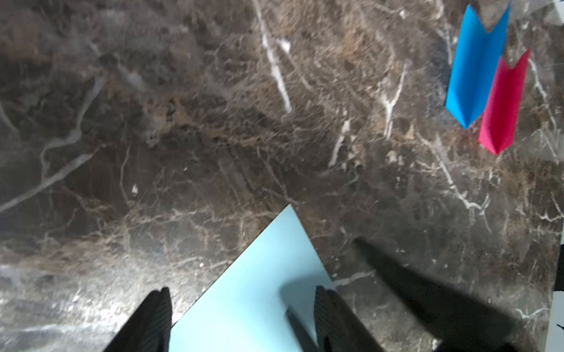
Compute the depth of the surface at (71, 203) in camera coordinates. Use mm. 109 mm
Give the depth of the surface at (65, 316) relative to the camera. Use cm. 11.3 cm
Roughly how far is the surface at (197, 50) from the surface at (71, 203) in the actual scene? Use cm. 9.5 cm
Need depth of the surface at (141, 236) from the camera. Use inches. 5.1 in
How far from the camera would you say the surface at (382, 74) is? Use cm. 23.6 cm
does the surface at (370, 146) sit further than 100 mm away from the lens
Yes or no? yes
